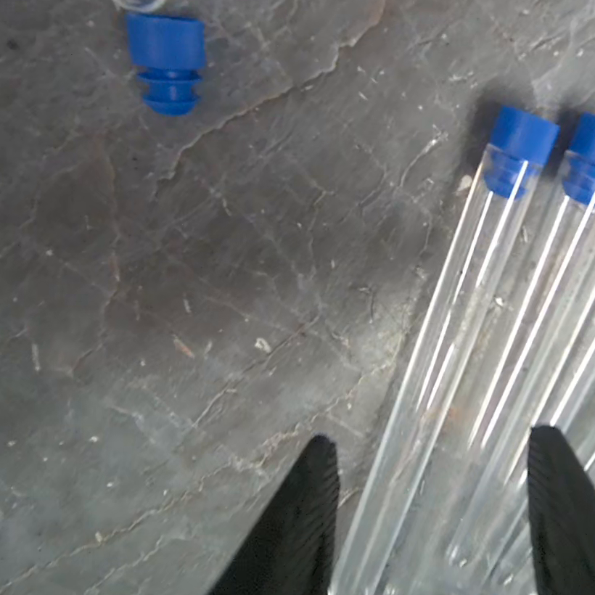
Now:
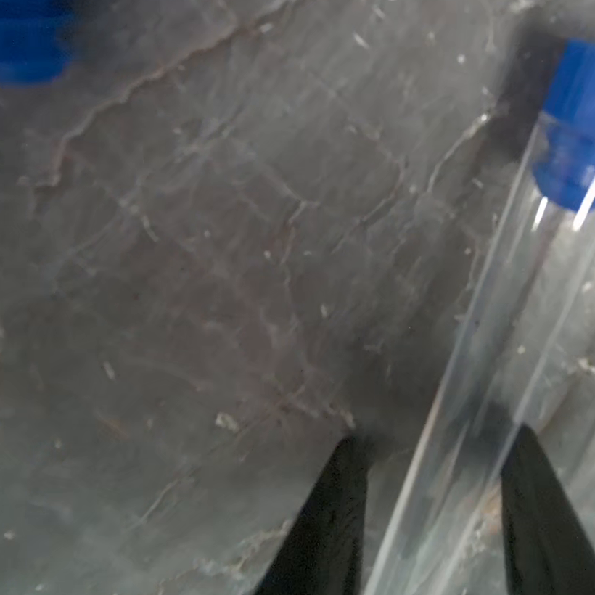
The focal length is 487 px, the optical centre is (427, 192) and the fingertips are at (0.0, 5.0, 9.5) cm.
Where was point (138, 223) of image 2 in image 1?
[219, 203]
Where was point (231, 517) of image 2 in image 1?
[259, 421]
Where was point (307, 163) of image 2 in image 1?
[328, 167]
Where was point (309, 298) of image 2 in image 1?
[324, 255]
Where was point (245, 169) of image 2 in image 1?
[290, 170]
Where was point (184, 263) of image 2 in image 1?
[246, 230]
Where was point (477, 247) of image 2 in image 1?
[430, 221]
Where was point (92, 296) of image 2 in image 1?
[183, 252]
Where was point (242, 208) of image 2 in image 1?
[286, 195]
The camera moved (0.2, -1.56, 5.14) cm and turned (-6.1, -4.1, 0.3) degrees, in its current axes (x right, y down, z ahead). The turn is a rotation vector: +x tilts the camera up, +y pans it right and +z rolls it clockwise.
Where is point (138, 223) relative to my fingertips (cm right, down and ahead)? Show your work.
Same point in image 1: (219, 203)
Lens distortion: small
Corrected for the turn = (219, 203) rotated by (6.1, 4.1, -0.3) degrees = (258, 152)
Disparity in x = 258 − 138 = 120 px
Pixels from centre = 258 − 427 = -169 px
Depth = (focal length × move right − pixels from centre × move ahead) / disparity = (487 × 0.2 − (-169) × 5.14) / 120 = (97.4 − (-868.66)) / 120 = 966.06 / 120 = 8.1 cm
Right of the camera = (x − centre x) × depth / focal length = (138 − 427) × 8.1 / 487 = -4.8 cm
Down from the camera = (y − centre y) × depth / focal length = (223 − 192) × 8.1 / 487 = 0.5 cm
From the fingertips = (right, down, depth) − fingertips = (-4.8, 0.5, 8.1) − (0.0, 5.0, 9.5) = (-4.8, -4.5, -1.4) cm
If I closed now, would that point be between the fingertips? no
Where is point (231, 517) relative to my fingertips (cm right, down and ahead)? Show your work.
Same point in image 1: (259, 421)
Lens distortion: small
Corrected for the turn = (259, 421) rotated by (6.1, 4.1, -0.3) degrees = (304, 357)
Disparity in y = 357 − 517 = -160 px
Pixels from centre = 357 − 192 = 165 px
Depth = (focal length × move down − pixels from centre × move ahead) / disparity = (487 × (-1.56) − 165 × 5.14) / (-160) = (-759.72 − 848.1) / (-160) = -1607.82 / (-160) = 10.0 cm
Right of the camera ≈ -4.1 cm
Down from the camera ≈ 6.2 cm
From the fingertips = (right, down, depth) − fingertips = (-4.1, 6.2, 10.0) − (0.0, 5.0, 9.5) = (-4.1, 1.2, 0.5) cm
If I closed now, would that point be between the fingertips? maybe
